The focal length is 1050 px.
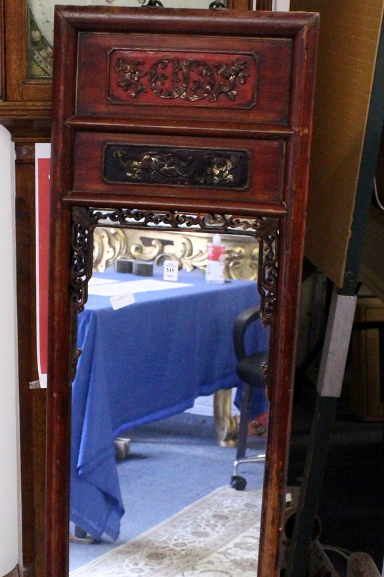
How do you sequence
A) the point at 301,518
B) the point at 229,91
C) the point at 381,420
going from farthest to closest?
the point at 381,420 > the point at 301,518 > the point at 229,91

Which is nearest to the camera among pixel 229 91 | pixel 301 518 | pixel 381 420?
pixel 229 91

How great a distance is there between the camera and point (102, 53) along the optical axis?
1.67 m

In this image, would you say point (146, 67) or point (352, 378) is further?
point (352, 378)

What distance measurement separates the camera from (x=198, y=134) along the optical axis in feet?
5.45

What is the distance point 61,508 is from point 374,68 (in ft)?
3.15

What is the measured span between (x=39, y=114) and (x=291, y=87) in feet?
1.45

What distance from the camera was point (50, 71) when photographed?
1818 millimetres

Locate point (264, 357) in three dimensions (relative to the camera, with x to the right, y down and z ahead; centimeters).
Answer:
(12, 11, 174)

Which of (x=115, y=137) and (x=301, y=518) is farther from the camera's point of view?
(x=301, y=518)

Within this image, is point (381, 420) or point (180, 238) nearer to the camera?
point (180, 238)

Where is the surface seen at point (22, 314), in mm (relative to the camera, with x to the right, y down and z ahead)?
(-319, 49, 1981)

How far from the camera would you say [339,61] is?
2166mm

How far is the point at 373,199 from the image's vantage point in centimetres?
272

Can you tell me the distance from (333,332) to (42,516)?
2.21 ft

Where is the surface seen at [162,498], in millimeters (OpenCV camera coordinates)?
(-52, 369, 1835)

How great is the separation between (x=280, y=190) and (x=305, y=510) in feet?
2.46

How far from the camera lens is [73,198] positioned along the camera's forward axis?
171 cm

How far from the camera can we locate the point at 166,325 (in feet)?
5.92

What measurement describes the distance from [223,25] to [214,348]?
52cm

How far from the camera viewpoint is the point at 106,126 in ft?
5.51

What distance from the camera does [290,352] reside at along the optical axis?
172cm

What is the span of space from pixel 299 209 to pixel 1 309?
0.72 meters
